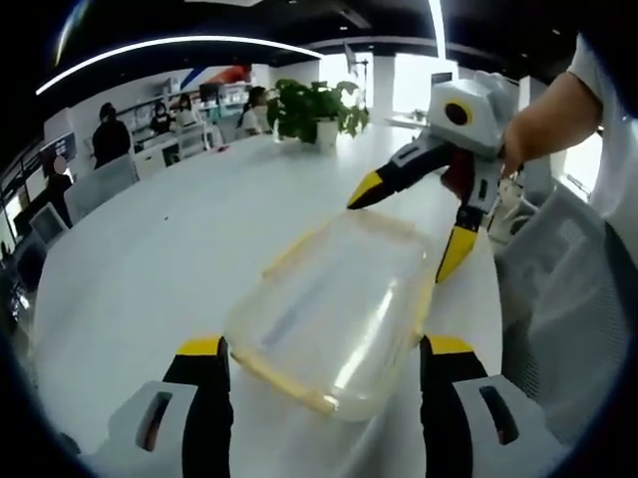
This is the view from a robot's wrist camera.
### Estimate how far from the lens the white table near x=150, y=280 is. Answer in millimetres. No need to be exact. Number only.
223

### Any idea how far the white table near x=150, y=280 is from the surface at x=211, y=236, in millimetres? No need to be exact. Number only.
126

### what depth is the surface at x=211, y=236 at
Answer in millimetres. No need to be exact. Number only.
308

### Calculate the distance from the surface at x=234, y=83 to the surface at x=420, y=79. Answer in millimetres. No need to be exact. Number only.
4752

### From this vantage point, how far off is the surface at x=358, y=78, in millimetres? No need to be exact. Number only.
1760

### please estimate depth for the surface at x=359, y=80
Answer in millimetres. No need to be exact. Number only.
1781

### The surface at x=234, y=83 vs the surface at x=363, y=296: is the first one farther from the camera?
Yes

